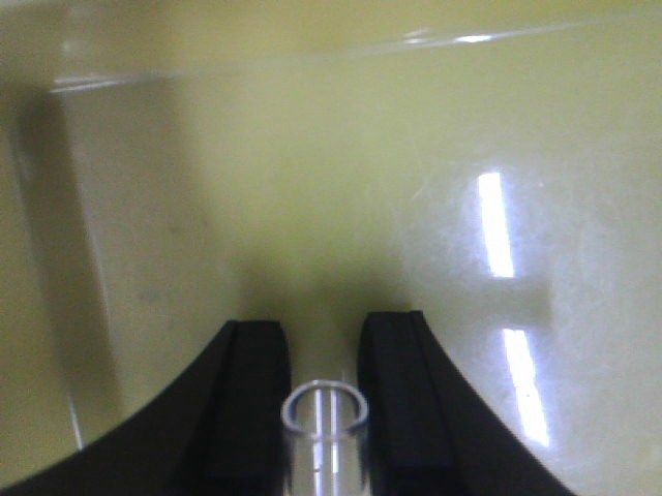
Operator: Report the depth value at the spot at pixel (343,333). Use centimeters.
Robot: 13.6 cm
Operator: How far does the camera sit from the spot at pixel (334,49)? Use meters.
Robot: 0.124 m
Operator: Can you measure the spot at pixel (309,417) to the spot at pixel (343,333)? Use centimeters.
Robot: 2.9 cm
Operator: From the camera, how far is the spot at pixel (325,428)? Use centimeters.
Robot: 11.5 cm
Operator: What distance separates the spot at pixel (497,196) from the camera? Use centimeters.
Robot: 12.9 cm
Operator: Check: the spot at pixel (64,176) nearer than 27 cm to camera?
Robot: yes
